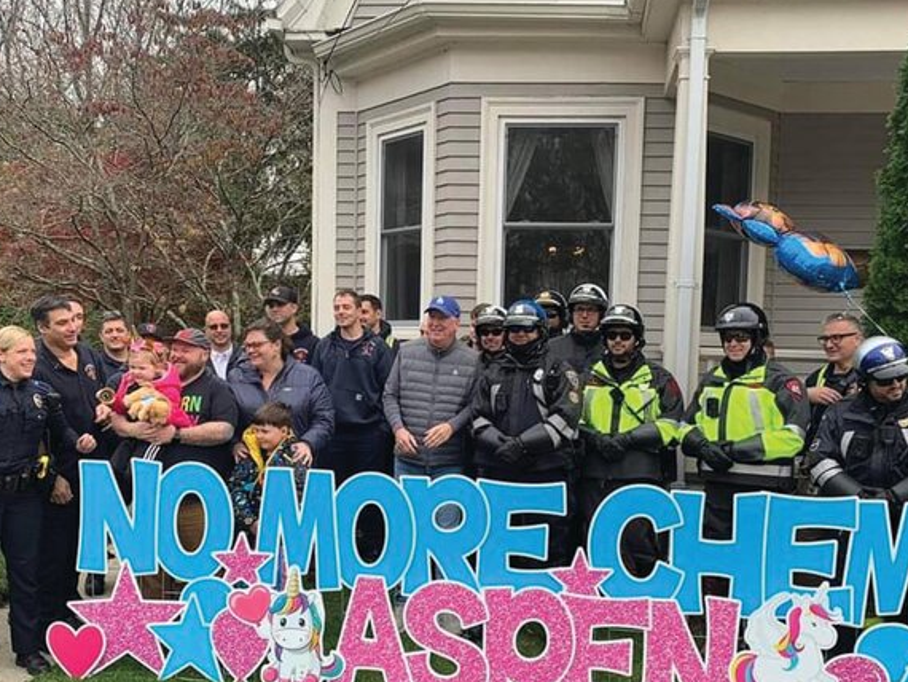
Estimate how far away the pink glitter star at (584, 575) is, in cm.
430.5
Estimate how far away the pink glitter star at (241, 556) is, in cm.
452.0
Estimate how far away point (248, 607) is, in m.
4.508
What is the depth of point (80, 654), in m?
4.641
